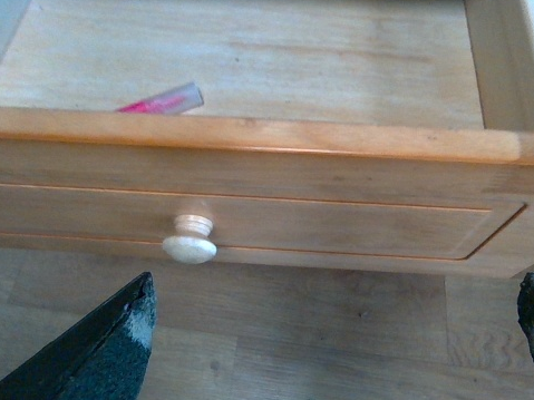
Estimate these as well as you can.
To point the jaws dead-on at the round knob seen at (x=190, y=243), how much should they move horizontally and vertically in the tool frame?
left 5.4 cm, down 5.3 cm
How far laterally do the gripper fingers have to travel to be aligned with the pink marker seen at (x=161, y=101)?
left 9.2 cm
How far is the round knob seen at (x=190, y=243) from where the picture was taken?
about 19.9 cm
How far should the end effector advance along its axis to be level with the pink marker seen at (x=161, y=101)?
about 19.4 cm
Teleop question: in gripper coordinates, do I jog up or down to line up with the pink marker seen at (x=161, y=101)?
down
